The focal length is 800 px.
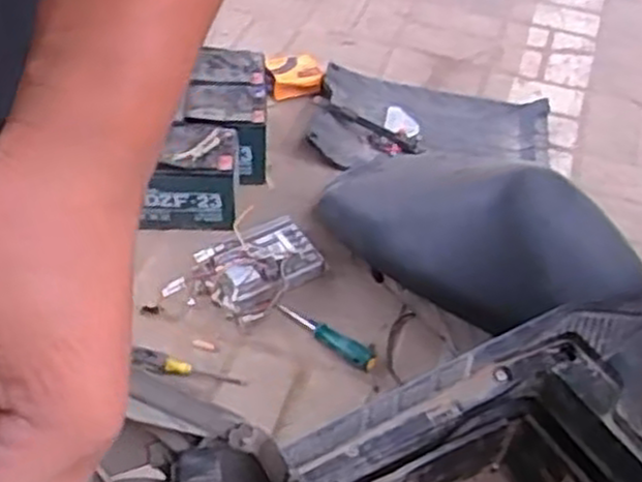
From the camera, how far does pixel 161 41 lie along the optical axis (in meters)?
0.239

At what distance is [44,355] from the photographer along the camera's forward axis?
0.195 metres

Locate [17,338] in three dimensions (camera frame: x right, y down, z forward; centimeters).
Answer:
(-7.2, 2.3, 19.2)

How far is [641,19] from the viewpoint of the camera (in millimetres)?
1390

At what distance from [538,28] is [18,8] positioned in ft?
4.087

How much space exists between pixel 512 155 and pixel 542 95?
6.61 inches

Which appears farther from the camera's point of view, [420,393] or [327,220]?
[327,220]

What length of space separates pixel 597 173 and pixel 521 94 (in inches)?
8.51

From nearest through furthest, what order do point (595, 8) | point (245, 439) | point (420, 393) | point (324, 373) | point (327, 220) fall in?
1. point (245, 439)
2. point (420, 393)
3. point (324, 373)
4. point (327, 220)
5. point (595, 8)

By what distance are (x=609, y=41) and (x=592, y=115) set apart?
0.569 feet

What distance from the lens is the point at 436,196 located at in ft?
3.333

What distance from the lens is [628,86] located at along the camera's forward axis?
1361 millimetres

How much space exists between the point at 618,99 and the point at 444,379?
0.826 meters

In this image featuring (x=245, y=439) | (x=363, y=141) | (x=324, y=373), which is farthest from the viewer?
(x=363, y=141)

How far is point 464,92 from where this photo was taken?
136.3 cm

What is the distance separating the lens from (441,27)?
150.8cm

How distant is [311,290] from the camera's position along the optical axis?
1.156 m

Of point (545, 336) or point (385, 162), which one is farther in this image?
point (385, 162)

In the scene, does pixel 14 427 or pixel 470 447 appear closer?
pixel 14 427

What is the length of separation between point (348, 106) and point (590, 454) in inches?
31.41

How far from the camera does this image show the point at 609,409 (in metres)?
0.653

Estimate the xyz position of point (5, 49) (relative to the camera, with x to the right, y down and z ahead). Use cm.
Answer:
(-16.7, -10.2, 42.7)

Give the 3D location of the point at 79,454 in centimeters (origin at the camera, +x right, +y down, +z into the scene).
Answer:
(-6.0, 5.3, 20.1)
